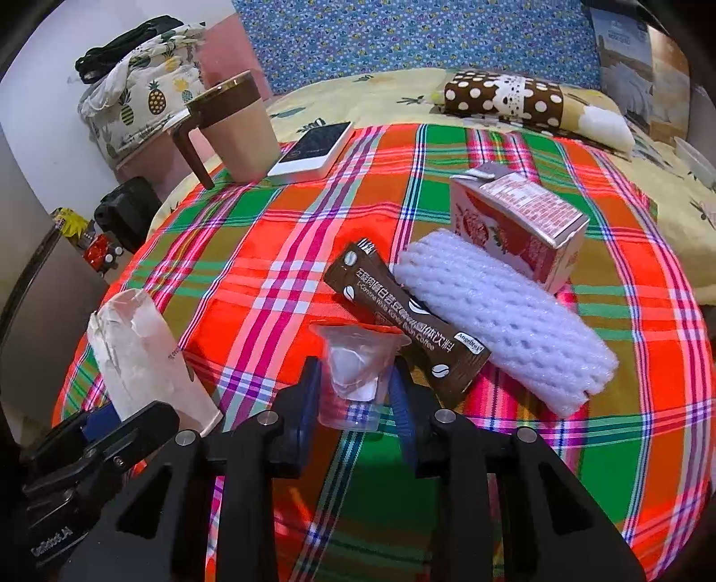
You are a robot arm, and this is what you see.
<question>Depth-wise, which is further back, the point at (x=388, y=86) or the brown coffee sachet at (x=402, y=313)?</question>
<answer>From the camera's viewpoint, the farther of the point at (x=388, y=86) and the brown coffee sachet at (x=402, y=313) is the point at (x=388, y=86).</answer>
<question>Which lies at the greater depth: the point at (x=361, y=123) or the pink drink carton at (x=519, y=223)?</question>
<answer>Of the point at (x=361, y=123) and the pink drink carton at (x=519, y=223), the one farther from the camera is the point at (x=361, y=123).</answer>
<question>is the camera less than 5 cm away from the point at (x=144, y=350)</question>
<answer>no</answer>
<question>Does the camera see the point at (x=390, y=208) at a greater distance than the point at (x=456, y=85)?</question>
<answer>no</answer>
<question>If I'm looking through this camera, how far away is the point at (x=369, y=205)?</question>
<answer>The point at (x=369, y=205) sits 20.2 cm from the camera.</answer>
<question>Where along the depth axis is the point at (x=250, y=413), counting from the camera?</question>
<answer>The range from the camera to the point at (x=250, y=413) is 12.9 cm.</answer>
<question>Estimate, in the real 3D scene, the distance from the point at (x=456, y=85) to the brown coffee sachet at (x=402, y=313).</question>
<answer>As the crow flies, the point at (x=456, y=85) to the brown coffee sachet at (x=402, y=313) is 62.7 cm.</answer>
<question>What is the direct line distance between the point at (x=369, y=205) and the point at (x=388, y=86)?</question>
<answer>The Euclidean distance from the point at (x=369, y=205) to the point at (x=388, y=86) measures 89.6 cm.</answer>
